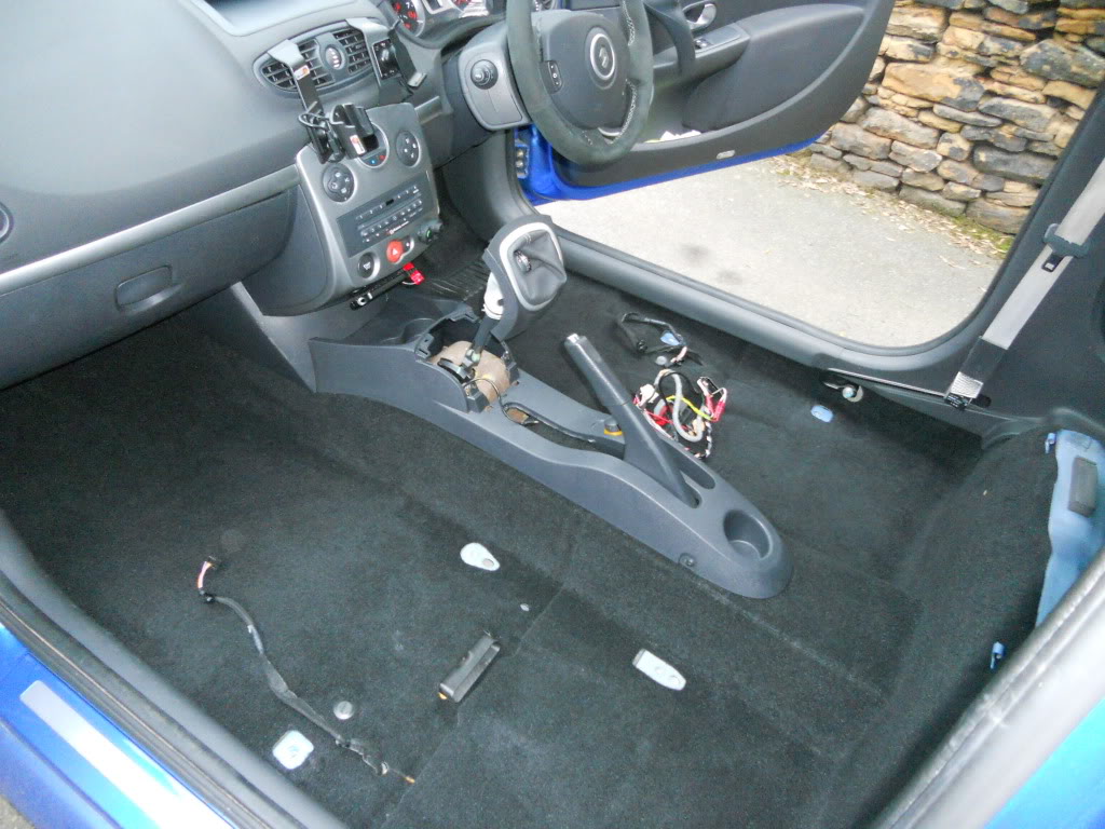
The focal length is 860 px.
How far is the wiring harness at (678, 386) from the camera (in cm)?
156.5
